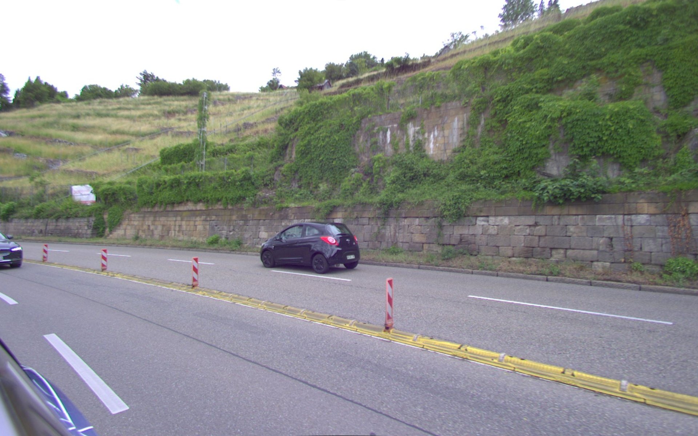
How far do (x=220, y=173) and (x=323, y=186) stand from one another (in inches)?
317

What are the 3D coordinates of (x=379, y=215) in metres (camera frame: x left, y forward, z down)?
(-1.33, 13.34, -0.05)

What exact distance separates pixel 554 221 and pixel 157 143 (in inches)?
1953

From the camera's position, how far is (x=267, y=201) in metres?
17.9

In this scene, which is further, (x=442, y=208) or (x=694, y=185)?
(x=442, y=208)

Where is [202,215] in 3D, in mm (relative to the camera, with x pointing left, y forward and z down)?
(7729, 19849, -76)

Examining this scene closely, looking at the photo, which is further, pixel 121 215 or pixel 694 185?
pixel 121 215

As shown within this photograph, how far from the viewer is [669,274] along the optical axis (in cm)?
794

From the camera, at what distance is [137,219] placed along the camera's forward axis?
23199mm

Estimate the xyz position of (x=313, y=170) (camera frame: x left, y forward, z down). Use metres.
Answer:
(1.42, 17.46, -2.16)

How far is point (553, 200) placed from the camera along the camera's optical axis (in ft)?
31.5

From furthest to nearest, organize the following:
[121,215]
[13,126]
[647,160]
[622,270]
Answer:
1. [13,126]
2. [121,215]
3. [647,160]
4. [622,270]

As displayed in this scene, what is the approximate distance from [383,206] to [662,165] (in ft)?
25.5

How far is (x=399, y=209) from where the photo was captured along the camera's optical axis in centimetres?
1278

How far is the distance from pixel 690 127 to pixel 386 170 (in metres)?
8.76

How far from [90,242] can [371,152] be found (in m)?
21.8

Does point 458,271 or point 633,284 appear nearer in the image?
point 633,284

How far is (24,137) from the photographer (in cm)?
5843

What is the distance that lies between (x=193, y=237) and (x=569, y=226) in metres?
17.7

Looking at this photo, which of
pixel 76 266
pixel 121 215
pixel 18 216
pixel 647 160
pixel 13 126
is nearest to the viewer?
pixel 647 160

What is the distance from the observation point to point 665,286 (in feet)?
25.0

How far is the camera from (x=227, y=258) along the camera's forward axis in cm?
1627

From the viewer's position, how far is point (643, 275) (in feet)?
26.7
